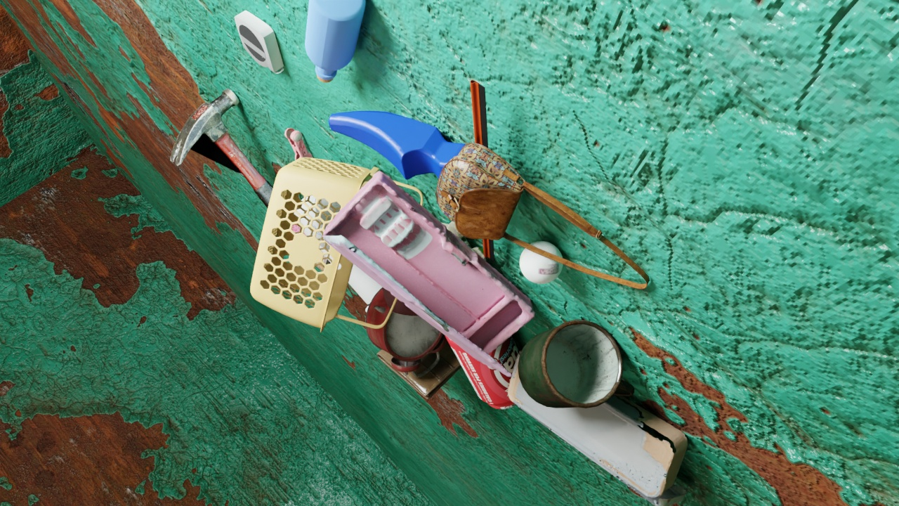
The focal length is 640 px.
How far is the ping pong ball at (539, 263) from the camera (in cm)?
60.3
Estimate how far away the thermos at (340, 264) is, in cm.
100.8
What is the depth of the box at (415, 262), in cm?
65.7
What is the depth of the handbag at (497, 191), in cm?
54.7
